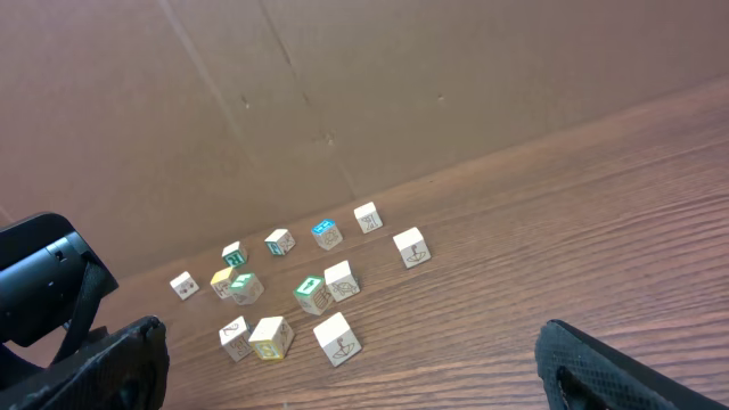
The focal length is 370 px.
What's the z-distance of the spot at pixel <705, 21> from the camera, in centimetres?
approx. 46.4 cm

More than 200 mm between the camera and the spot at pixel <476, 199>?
yes

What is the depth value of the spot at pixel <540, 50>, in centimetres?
approx. 50.6 cm

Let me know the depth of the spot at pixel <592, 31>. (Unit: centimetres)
approx. 48.6 cm

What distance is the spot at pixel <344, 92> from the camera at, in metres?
approx. 0.572 m

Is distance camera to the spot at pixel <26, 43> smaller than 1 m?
yes

